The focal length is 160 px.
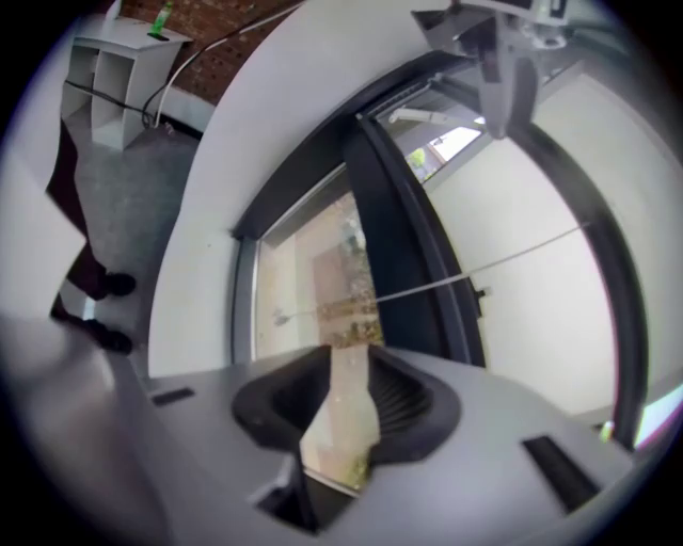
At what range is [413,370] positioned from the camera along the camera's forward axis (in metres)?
0.070

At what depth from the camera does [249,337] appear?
0.539 m

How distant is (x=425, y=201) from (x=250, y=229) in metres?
0.693

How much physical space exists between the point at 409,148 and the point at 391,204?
0.415 meters

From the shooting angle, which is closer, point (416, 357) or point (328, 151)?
point (416, 357)

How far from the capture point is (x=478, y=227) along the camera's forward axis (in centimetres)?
36.5

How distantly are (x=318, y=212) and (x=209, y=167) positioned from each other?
41.6 cm

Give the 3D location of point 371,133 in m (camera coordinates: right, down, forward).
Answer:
(0.051, -0.258, 0.250)

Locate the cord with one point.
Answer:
(449, 280)

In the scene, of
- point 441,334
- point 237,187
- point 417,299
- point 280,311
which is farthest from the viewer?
point 280,311

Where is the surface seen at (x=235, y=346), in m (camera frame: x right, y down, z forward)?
(-0.402, 0.283, 0.489)

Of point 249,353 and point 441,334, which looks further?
point 249,353

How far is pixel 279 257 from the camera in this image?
799 mm

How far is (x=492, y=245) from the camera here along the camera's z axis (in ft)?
1.089

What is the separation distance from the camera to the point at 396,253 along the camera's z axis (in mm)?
185

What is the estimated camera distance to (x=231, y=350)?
494 mm

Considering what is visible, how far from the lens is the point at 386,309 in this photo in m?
0.183

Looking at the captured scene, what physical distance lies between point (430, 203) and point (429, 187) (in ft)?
1.339
